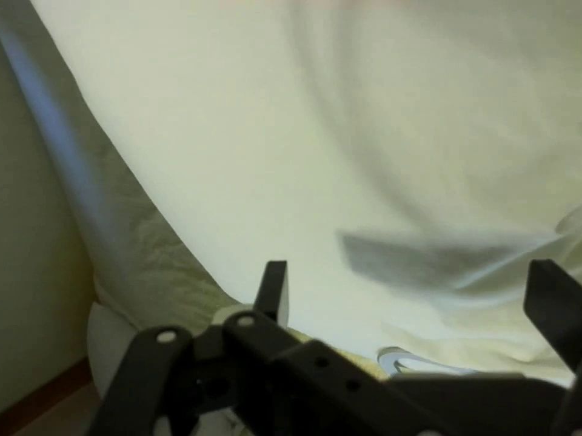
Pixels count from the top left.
Query: Which is more close to camera, the point at [100, 23] or the point at [490, 394]?
A. the point at [490, 394]
B. the point at [100, 23]
Result: A
Query: I'm wondering how far the point at [375, 200] is from the point at [100, 23].
A. 0.15 m
B. 0.34 m
Result: A
Query: closer one? the point at [366, 43] / the point at [375, 200]
A. the point at [366, 43]
B. the point at [375, 200]
Result: A
Query: I need to know: is the point at [297, 144] nearer the camera than the point at [571, 108] is?
A. No
B. Yes
Result: A
